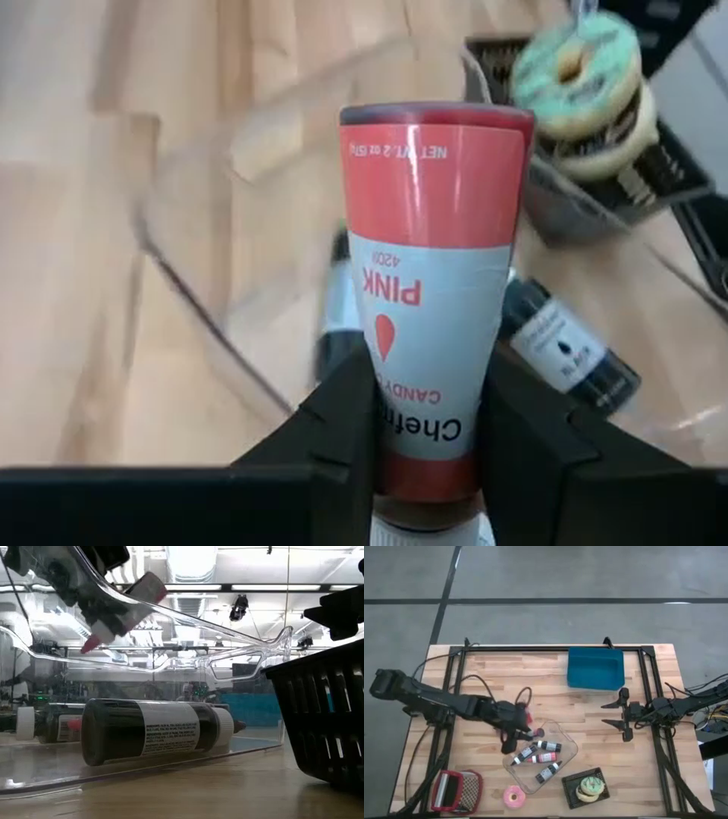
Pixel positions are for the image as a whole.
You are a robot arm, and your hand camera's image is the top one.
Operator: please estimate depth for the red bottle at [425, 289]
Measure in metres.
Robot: 0.08 m or so.
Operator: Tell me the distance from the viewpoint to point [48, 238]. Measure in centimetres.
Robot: 25 cm from the camera.
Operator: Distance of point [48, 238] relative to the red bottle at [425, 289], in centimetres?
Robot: Somewhere around 25 cm.
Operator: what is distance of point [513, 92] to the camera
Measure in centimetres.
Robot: About 32 cm from the camera.
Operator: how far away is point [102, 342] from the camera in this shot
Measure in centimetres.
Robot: 23 cm.
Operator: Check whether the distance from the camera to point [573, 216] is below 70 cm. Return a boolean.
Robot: true
